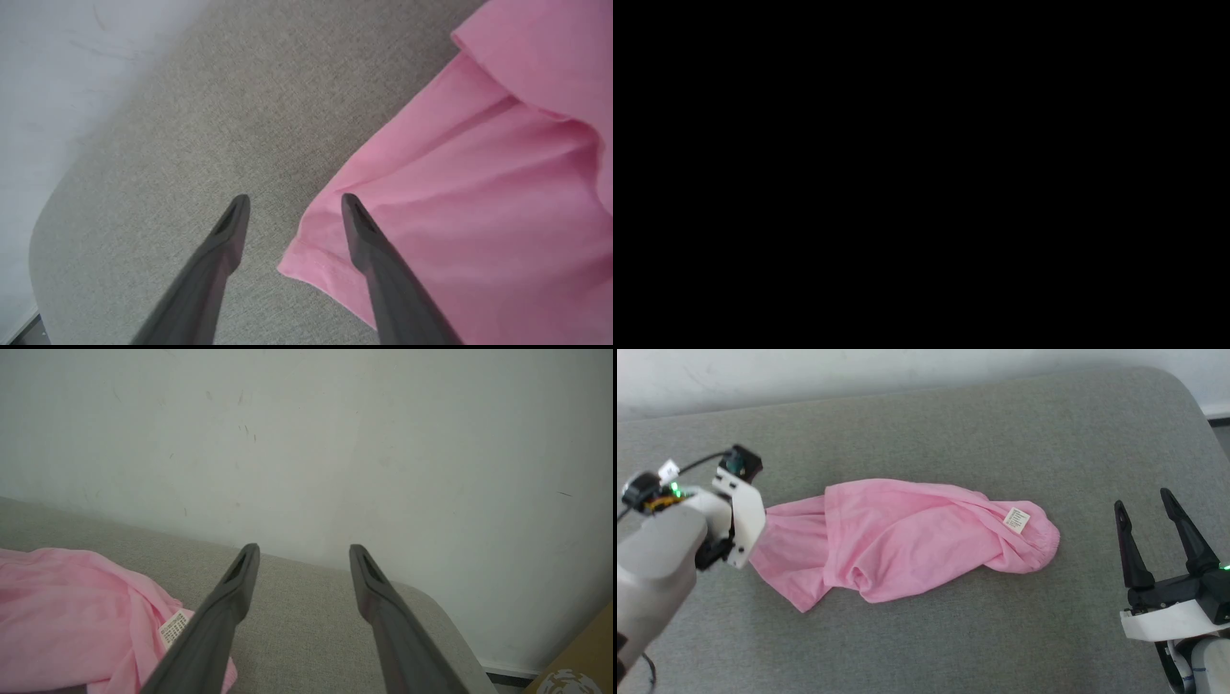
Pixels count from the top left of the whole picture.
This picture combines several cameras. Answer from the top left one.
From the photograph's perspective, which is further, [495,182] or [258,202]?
[258,202]

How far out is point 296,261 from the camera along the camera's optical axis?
13.8cm

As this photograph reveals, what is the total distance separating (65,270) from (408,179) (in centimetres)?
33.8

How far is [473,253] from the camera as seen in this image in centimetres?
10.9

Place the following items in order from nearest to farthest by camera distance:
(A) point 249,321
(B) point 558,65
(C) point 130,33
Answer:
(B) point 558,65 → (A) point 249,321 → (C) point 130,33

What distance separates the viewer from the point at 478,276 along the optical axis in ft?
0.354

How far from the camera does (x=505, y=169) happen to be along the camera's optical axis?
0.354 feet

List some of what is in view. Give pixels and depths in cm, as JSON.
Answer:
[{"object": "leg hem", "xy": [307, 268], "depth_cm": 13.6}]

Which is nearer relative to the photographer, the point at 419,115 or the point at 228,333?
the point at 419,115

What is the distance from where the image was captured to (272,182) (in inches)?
5.95

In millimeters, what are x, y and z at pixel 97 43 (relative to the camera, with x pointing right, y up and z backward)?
(-244, 145, -265)

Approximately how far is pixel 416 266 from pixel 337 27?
14.8cm

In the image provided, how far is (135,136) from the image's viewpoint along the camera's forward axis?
0.212m

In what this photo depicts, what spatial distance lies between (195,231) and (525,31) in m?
0.230

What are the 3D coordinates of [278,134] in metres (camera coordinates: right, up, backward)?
(-0.017, 0.021, -0.154)

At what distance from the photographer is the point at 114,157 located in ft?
0.721

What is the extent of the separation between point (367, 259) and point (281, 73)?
0.133 metres

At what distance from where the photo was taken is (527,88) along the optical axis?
0.108 metres
